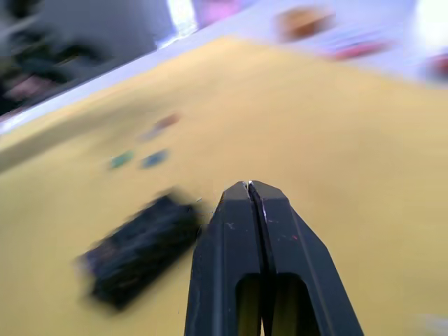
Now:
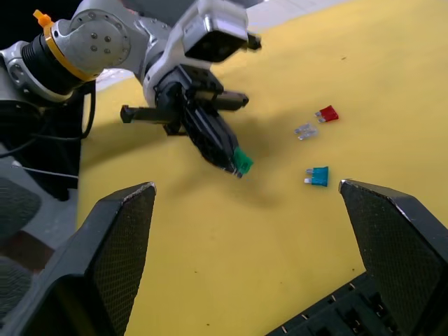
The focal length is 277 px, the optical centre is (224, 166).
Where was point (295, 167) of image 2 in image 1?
[134, 165]
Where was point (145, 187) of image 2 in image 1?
on the gripper
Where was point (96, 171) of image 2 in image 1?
out of view
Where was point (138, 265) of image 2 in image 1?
on the gripper
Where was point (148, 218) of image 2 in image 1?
on the gripper
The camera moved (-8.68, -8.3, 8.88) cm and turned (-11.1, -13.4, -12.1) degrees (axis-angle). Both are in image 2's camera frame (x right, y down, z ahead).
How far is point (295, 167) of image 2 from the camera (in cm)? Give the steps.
Match in image 1: (134, 165)
Lens distortion: small
Without the rotation = (134, 165) rotated by (11.1, 13.4, 12.1) degrees = (208, 100)
Disparity in x = 208 - 295 = -87 px
Pixels from centre = 208 - 224 = -16 px
Depth = (focal length × move right - pixels from centre × move ahead) / disparity = (277 × (-8.68) - (-16) × 8.88) / (-87) = (-2404.36 - (-142.08)) / (-87) = -2262.28 / (-87) = 26.0 cm
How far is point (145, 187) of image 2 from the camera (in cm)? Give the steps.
Match in image 1: it moves with the camera, so can't triangulate
Depth ≈ 9.4 cm
